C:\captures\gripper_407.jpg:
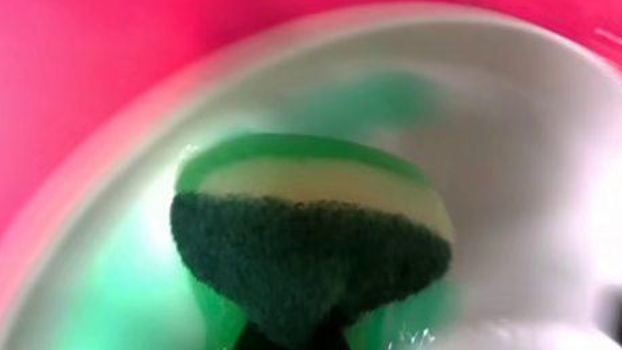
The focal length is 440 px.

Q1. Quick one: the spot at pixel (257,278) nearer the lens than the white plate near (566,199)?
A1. yes

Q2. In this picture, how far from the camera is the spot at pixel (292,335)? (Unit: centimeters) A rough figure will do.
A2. 8 centimetres

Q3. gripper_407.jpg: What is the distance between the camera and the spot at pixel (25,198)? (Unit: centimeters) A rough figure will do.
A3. 8 centimetres

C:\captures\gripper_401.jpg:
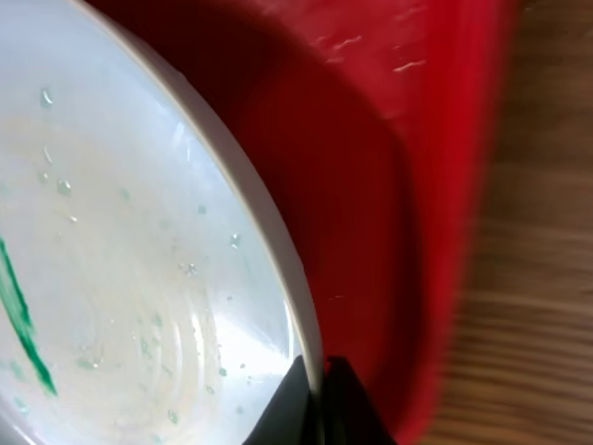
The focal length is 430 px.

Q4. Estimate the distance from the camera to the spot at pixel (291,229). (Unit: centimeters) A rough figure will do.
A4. 12 centimetres

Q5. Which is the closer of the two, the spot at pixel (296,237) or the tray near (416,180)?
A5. the tray near (416,180)

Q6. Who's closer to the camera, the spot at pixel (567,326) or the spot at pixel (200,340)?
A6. the spot at pixel (567,326)

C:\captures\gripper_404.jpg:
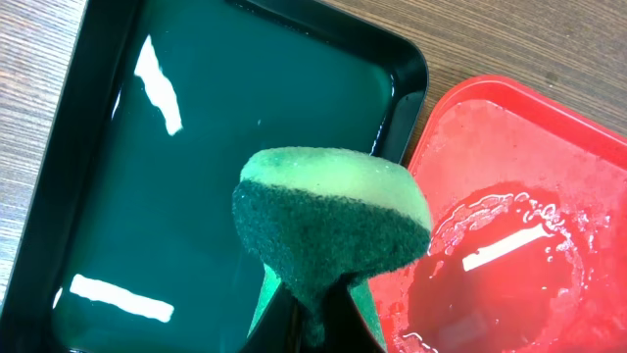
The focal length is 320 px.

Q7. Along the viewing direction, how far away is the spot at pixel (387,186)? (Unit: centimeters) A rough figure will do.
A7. 8 centimetres

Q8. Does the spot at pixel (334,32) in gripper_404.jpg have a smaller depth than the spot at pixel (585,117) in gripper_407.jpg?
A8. no

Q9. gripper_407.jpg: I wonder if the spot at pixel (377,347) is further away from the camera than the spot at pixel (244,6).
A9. yes

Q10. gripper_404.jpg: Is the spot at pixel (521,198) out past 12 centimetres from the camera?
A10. yes

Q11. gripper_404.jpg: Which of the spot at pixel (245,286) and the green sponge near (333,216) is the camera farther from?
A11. the spot at pixel (245,286)

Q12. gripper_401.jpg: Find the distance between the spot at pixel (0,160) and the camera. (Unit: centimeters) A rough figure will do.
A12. 15 centimetres

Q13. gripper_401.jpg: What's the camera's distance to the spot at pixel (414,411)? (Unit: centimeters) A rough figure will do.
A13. 13 centimetres

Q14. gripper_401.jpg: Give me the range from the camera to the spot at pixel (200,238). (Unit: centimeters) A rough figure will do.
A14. 12 centimetres

